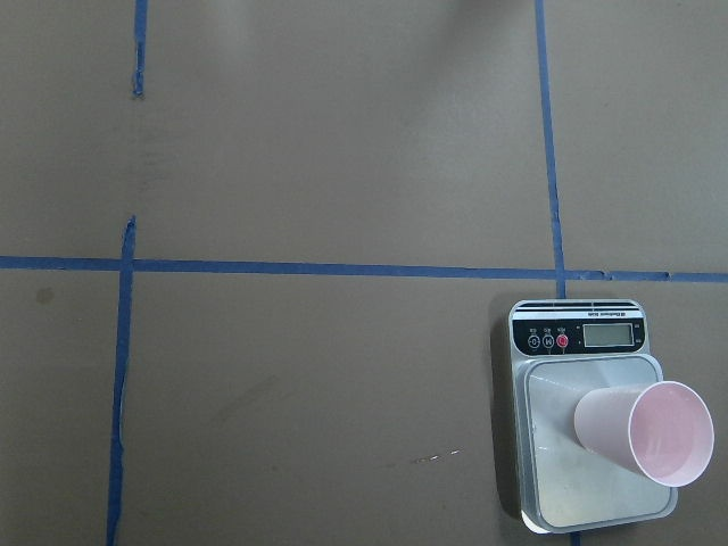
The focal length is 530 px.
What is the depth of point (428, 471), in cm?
46.7
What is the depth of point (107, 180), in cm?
44.1
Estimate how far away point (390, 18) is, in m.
0.524
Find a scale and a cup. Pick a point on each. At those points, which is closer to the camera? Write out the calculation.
Scale: at (575, 347), depth ≈ 49.6 cm
Cup: at (653, 429), depth ≈ 44.2 cm
Compare the depths: 44.2 < 49.6
Answer: cup
